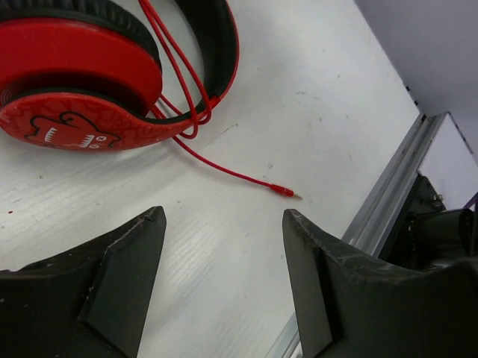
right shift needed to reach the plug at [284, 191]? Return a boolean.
True
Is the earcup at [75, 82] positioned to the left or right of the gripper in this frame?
Left.
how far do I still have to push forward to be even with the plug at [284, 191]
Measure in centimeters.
8.1 cm.
